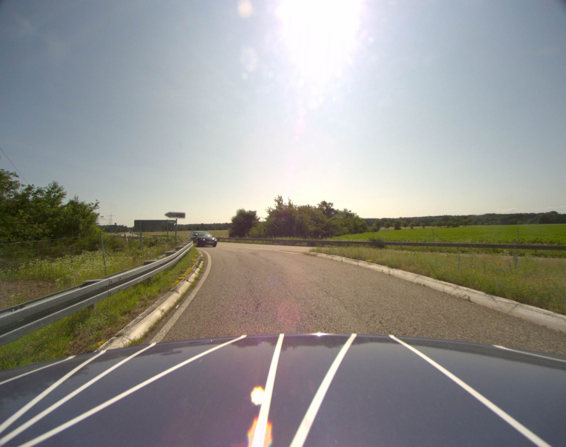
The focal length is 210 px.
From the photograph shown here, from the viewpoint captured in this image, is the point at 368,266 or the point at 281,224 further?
the point at 281,224

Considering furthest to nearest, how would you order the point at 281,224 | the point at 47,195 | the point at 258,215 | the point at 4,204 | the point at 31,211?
the point at 258,215 → the point at 281,224 → the point at 47,195 → the point at 31,211 → the point at 4,204

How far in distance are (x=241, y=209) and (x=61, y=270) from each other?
38841mm

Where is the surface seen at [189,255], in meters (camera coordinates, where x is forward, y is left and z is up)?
(10.46, 4.59, -1.58)

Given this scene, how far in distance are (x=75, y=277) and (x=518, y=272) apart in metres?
15.4

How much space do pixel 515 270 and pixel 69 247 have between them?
24251mm

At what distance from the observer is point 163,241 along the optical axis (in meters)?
18.9

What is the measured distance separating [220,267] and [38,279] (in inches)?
374

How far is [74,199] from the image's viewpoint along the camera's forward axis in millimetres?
17076

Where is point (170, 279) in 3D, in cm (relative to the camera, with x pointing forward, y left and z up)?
(635, 337, -167)

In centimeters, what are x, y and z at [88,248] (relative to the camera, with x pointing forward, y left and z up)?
(1515, 1382, -180)

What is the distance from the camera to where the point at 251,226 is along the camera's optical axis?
47573mm

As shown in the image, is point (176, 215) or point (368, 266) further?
point (176, 215)

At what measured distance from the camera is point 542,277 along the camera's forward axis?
202 inches

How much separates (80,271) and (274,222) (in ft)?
98.4

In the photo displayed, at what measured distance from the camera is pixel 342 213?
62.4m

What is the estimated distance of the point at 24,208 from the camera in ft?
46.1

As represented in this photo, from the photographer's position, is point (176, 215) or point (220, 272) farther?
point (176, 215)

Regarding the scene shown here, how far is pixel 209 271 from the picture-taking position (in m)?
8.10

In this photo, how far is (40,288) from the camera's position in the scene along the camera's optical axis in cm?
891

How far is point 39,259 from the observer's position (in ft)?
42.3

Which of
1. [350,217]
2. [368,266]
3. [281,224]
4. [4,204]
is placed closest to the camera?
[368,266]

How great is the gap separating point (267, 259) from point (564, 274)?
10.1m
